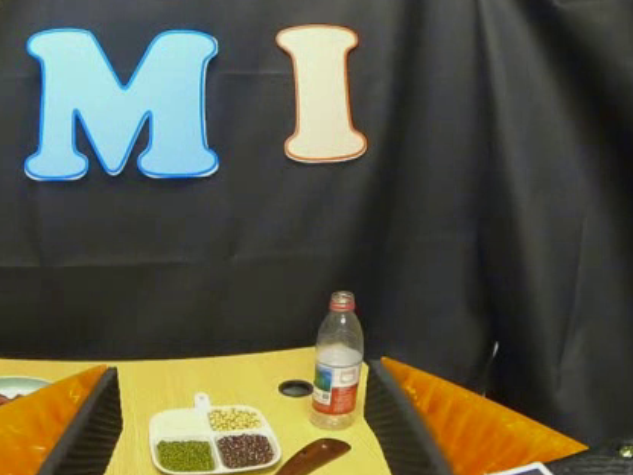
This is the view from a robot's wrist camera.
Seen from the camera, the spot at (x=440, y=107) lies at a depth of 92.0 cm.
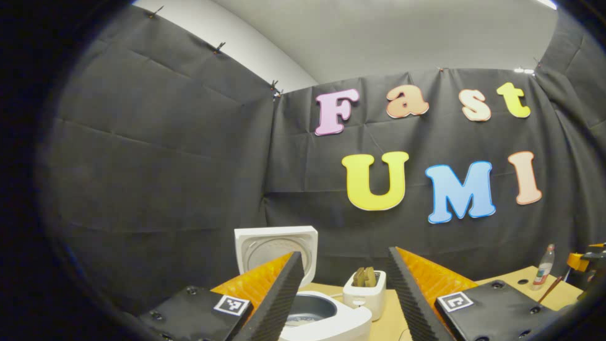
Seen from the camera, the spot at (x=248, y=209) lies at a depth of 114.3 cm.
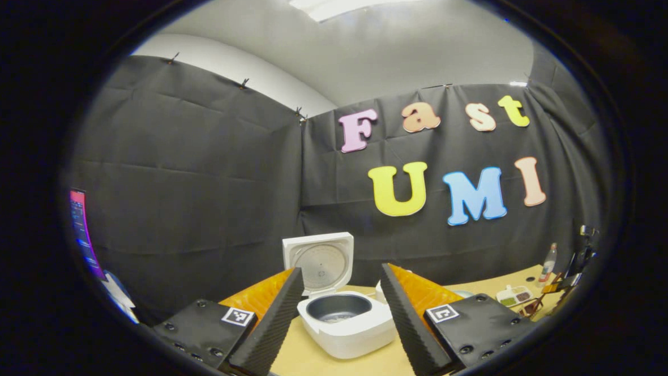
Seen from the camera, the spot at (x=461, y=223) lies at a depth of 75.2 cm.
